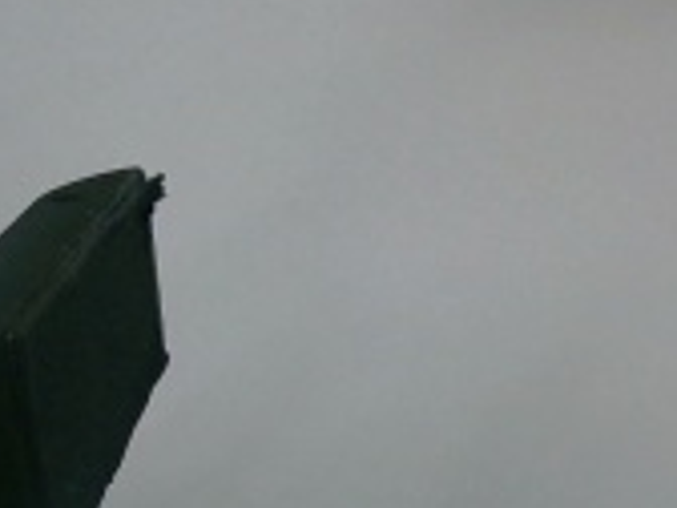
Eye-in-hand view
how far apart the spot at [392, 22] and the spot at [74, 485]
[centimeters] 24.4 centimeters
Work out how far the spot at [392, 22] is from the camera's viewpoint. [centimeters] 30.2 centimeters
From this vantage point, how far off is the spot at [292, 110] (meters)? 0.268 meters
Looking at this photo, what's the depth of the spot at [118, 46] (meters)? 0.294 meters
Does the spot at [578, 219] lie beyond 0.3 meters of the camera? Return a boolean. False
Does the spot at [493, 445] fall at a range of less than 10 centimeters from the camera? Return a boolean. False
